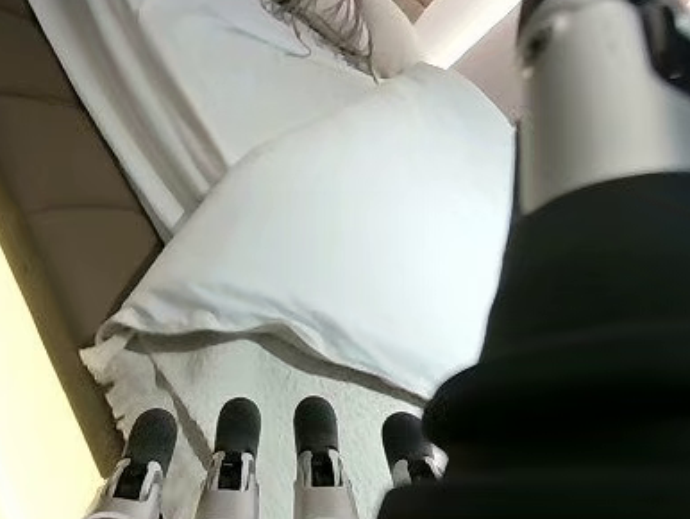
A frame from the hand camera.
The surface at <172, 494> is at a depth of 51.6 centimeters.
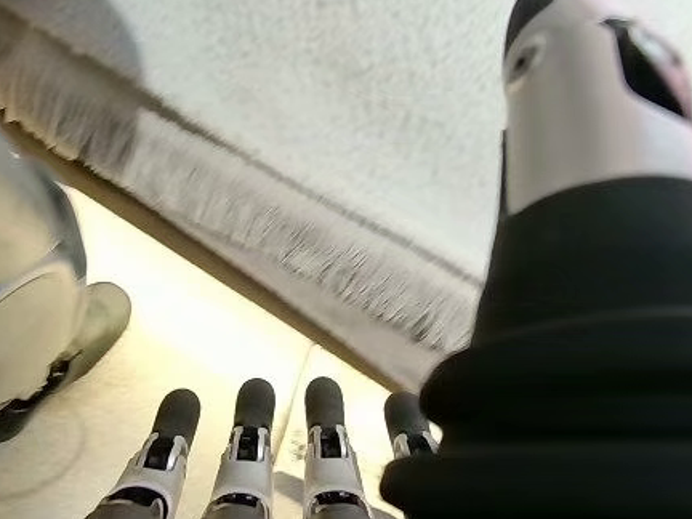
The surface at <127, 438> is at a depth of 47.1 centimeters.
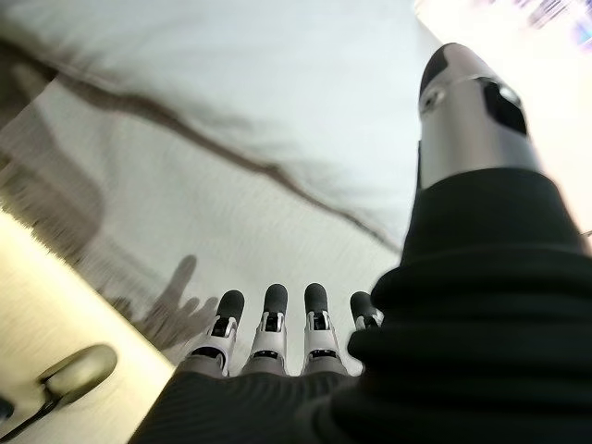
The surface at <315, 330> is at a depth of 13.1 centimeters.
